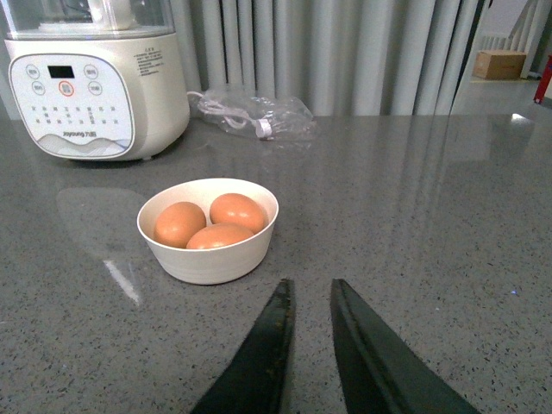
<question>Could you tell me the width of the bowl? (Unit: m) Leave out the unit.</question>
<answer>0.103</answer>
<question>Is the bowl or the top egg at 230,207 the nearer one?</question>
<answer>bowl</answer>
<question>how far is the top egg at 230,207 from the bowl at 210,266 in real life
(Unit: m) Leave out the unit.</question>
<answer>0.067</answer>
